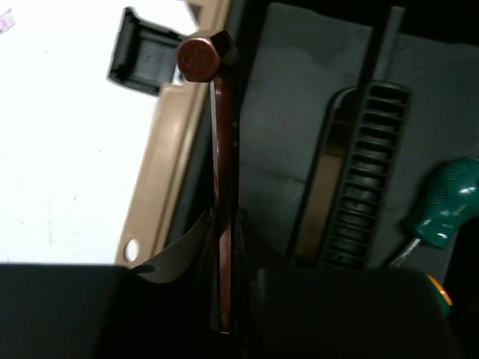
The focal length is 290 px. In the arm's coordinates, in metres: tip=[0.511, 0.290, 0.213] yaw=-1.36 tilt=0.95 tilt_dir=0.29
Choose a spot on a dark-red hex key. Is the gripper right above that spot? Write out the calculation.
Dark-red hex key: pixel (222, 149)
Where the gripper would land: (227, 216)
Offset right in the picture: about 0.003 m
Offset up in the picture: about 0.028 m
Picture right, in the arm's axes = (cos(yaw), sin(yaw)) = (cos(-1.36), sin(-1.36)) = (0.209, -0.978)
Picture up, in the arm's axes = (-sin(yaw), cos(yaw)) = (0.978, 0.209)
Move = offset right * picture right + offset up * picture up = 0.003 * (0.209, -0.978) + 0.028 * (0.978, 0.209) = (0.028, 0.003) m
New position = tip + move = (0.511, 0.290) + (0.028, 0.003) = (0.539, 0.293) m
Distance to move = sqrt(0.028^2 + 0.003^2) = 0.028 m
Lined up (within 0.02 m)? 0.028 >= 0.02, so no
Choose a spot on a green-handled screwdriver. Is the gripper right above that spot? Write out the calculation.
Green-handled screwdriver: pixel (445, 202)
Where the gripper would land: (227, 216)
Offset right in the picture: about 0.133 m
Offset up in the picture: about 0.008 m
Picture right, in the arm's axes = (cos(yaw), sin(yaw)) = (cos(-1.36), sin(-1.36)) = (0.209, -0.978)
Picture up, in the arm's axes = (-sin(yaw), cos(yaw)) = (0.978, 0.209)
Move = offset right * picture right + offset up * picture up = 0.133 * (0.209, -0.978) + 0.008 * (0.978, 0.209) = (0.036, -0.128) m
New position = tip + move = (0.511, 0.290) + (0.036, -0.128) = (0.547, 0.162) m
Distance to move = sqrt(0.036^2 + (-0.128)^2) = 0.133 m
Lined up (within 0.02 m)? 0.133 >= 0.02, so no
